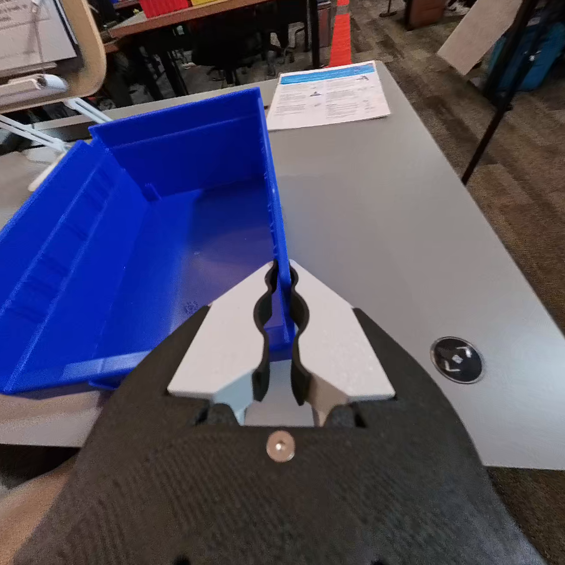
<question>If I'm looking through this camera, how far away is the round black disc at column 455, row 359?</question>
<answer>176 millimetres.</answer>
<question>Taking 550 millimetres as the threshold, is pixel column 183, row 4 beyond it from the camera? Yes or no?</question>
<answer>Yes.</answer>
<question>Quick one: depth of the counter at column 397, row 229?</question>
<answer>255 millimetres.</answer>
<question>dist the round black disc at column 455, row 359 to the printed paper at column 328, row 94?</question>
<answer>532 millimetres.</answer>
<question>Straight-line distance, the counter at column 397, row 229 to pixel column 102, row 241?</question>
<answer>320 millimetres.</answer>
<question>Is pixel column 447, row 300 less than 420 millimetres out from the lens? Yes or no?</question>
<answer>Yes.</answer>
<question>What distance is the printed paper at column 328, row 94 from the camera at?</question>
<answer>479 millimetres.</answer>
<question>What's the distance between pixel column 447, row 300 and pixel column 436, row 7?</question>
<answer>4593 millimetres.</answer>
